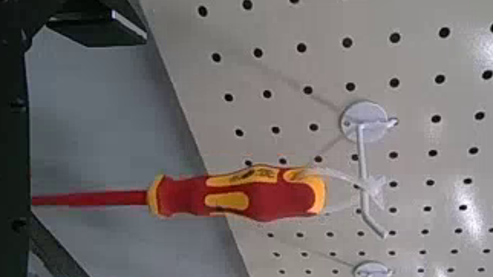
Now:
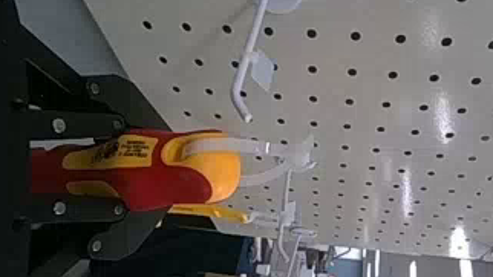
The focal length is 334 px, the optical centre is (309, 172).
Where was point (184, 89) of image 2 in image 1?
hidden
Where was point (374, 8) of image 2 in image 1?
[449, 131]
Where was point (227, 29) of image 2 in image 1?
[318, 159]
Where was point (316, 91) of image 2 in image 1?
[396, 202]
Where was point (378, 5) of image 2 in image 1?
[453, 128]
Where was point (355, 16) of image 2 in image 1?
[433, 137]
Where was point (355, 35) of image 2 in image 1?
[433, 152]
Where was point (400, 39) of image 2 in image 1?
[473, 150]
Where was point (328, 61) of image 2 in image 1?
[408, 176]
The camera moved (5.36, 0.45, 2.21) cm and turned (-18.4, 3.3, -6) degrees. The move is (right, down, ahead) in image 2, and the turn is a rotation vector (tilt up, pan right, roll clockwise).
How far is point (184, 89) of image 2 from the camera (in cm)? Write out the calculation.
Same point in image 1: hidden, so can't triangulate
Depth ≈ 27.7 cm
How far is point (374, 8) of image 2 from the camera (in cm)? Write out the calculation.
Same point in image 1: (449, 131)
Lens distortion: small
With the camera's turn undone = (449, 131) rotated by (18.4, -3.3, 6) degrees = (448, 32)
Disparity in x = 448 − 374 = 74 px
Pixels from centre = 448 − 309 = 139 px
Depth = (focal length × move right − pixels from centre × move ahead) ÷ disparity = (334 × 5.36 − 139 × 2.21) ÷ 74 = (1790.24 − 307.19) ÷ 74 = 1483.05 ÷ 74 = 20.0 cm
